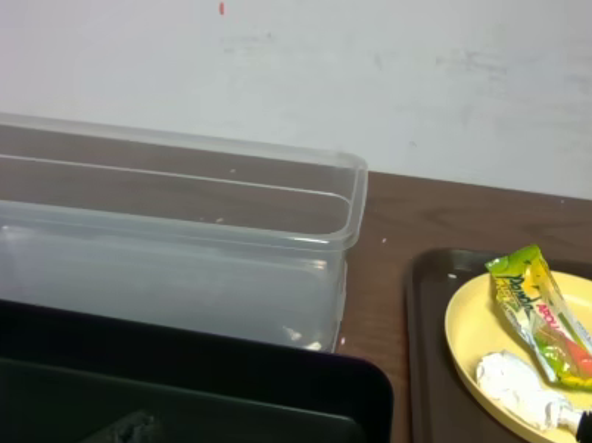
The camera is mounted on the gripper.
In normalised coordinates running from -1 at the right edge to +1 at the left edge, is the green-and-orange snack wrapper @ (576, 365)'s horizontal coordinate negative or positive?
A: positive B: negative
B
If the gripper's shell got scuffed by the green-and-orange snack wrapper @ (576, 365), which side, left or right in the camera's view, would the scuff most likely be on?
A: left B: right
B
